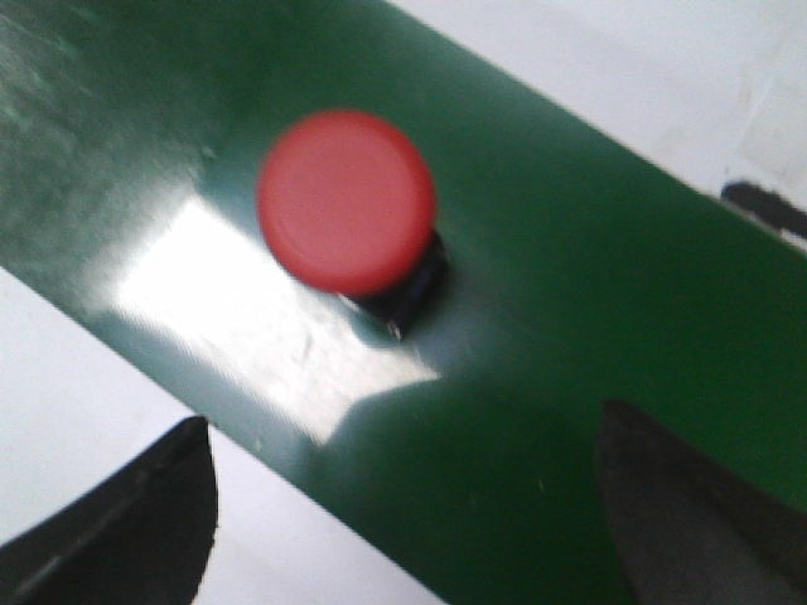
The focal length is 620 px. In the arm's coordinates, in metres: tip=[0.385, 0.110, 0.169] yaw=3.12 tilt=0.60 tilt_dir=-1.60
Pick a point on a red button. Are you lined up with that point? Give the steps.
Red button: at (346, 189)
Spot straight below the gripper: (414, 451)
Offset right in the image ≈ -0.011 m
Offset up in the image ≈ 0.047 m
Image right, in the arm's axes = (cos(yaw), sin(yaw)) = (cos(3.12), sin(3.12)) = (-1.000, 0.022)
Image up, in the arm's axes = (-sin(yaw), cos(yaw)) = (-0.022, -1.000)
Move = offset right · image right + offset up · image up = -0.011 · (-1.000, 0.022) + 0.047 · (-0.022, -1.000) = (0.010, -0.047) m
Goal = tip + move = (0.385, 0.110) + (0.010, -0.047) = (0.395, 0.063) m
Distance to move = √(0.010² + (-0.047)²) = 0.048 m
Lined up (within 0.02 m)? 0.048 ≥ 0.02, so no
